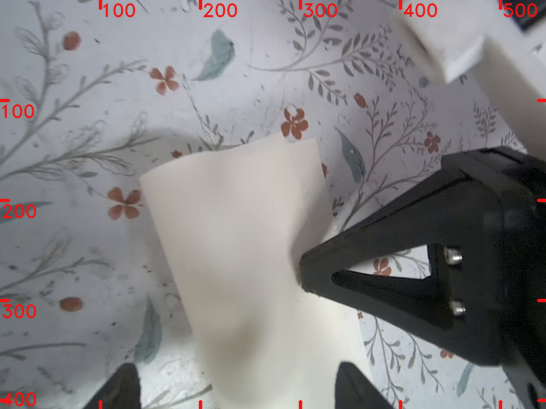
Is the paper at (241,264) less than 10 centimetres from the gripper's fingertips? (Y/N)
Y

